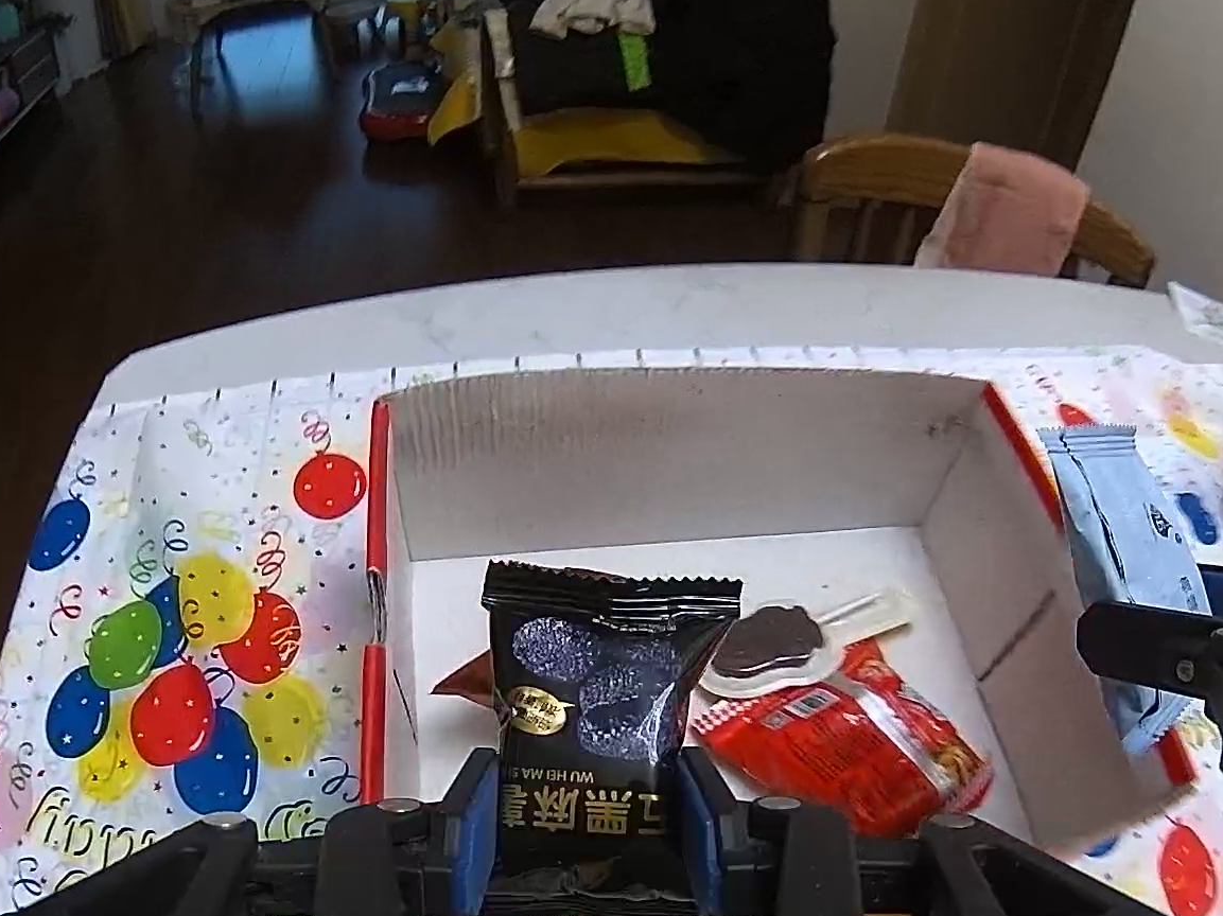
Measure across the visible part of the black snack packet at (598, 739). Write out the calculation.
Physical size ≈ 5.7 cm
Endpoints: (589, 859), (612, 575)
Size in pixels = √((612 - 589)² + (859 - 575)²) = 285 px
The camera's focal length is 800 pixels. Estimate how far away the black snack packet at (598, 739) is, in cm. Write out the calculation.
Depth = focal length · physical size / size in pixels = 800 · 5.7 / 285 = 16.0 cm
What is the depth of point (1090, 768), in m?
0.272
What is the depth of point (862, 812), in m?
0.285
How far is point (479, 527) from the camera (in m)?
0.372
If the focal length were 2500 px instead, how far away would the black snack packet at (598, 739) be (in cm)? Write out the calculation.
Depth = focal length · physical size / size in pixels = 2500 · 5.7 / 285 = 50.0 cm
